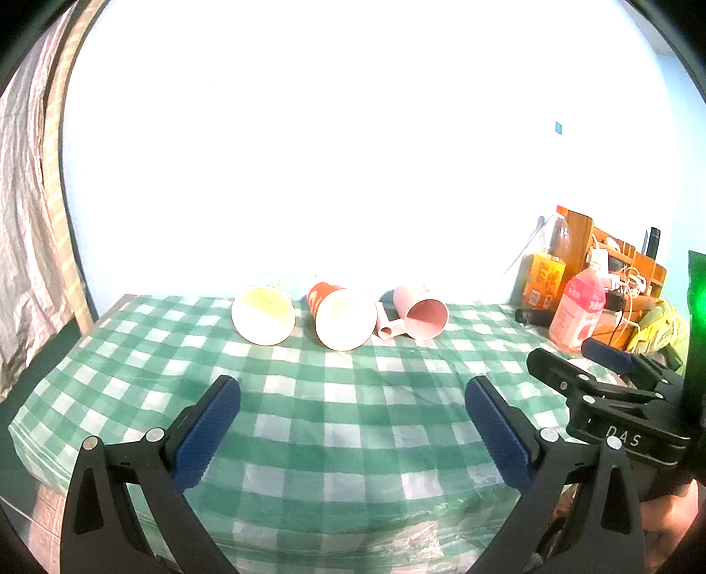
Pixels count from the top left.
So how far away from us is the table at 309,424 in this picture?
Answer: 25.5 centimetres
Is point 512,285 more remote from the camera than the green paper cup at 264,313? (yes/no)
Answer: yes
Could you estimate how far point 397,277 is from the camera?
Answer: 52.6 centimetres
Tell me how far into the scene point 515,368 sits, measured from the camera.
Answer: 37.0 centimetres
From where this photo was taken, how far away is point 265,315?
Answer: 39.0 centimetres
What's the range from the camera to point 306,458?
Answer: 21.6 centimetres
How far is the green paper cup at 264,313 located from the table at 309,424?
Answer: 19.2 centimetres
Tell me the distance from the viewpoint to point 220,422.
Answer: 8.4 centimetres
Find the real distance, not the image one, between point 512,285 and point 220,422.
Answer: 67.4 centimetres
